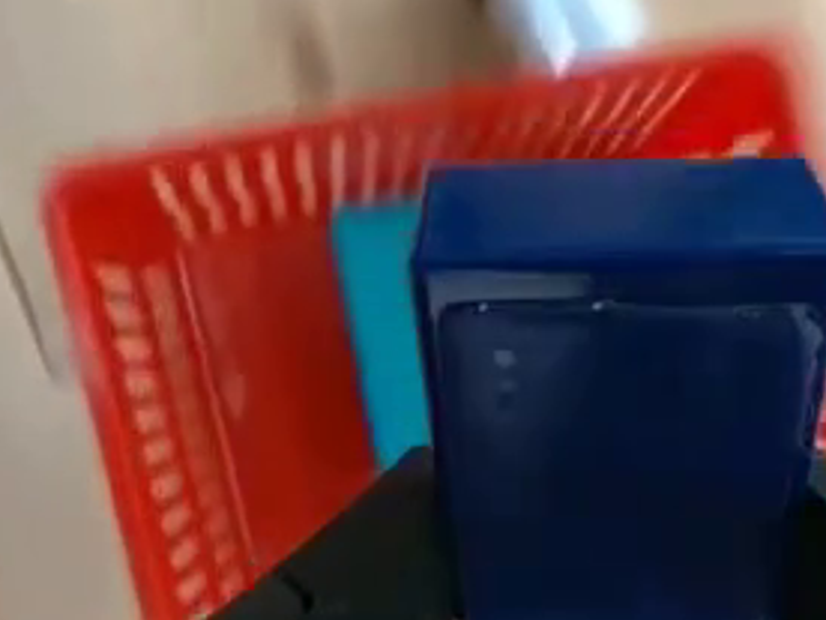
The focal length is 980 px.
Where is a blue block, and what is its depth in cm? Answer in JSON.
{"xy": [623, 280], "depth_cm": 7.7}
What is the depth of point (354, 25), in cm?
24.7
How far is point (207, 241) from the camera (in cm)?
23.3
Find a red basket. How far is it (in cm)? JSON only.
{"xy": [187, 220], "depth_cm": 21.6}
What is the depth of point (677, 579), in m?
0.094
